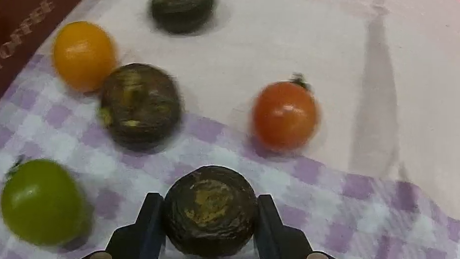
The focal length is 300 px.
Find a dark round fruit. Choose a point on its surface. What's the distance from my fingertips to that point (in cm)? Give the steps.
Where the fingertips would meet: pixel (210, 207), depth ≈ 12.9 cm
Dark round fruit: pixel (210, 209), depth ≈ 10.4 cm
Forward = object depth - fingertip depth = 10.4 - 12.9 = -2.5 cm
Right of the fingertips ≈ 0.0 cm
Down from the fingertips ≈ -0.6 cm
Distance = √(forward² + right² + down²) = √((-2.5)² + 0.0² + (-0.6)²) = 2.6 cm
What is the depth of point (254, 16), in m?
0.19
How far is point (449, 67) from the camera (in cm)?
16.7
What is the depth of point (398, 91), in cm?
15.6
